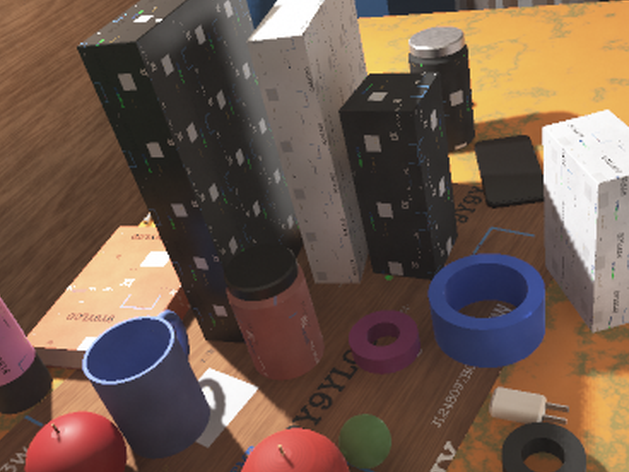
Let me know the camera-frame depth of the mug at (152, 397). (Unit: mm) ~572 millimetres
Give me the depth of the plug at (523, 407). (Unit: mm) ~549 millimetres
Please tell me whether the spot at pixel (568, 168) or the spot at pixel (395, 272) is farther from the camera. the spot at pixel (395, 272)
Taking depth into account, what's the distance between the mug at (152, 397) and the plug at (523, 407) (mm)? ~304 millimetres
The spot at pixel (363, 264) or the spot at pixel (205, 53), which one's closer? the spot at pixel (205, 53)
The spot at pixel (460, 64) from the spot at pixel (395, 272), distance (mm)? ~295 millimetres
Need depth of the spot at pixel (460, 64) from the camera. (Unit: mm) ~857 millimetres
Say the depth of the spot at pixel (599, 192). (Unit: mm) ~528 millimetres
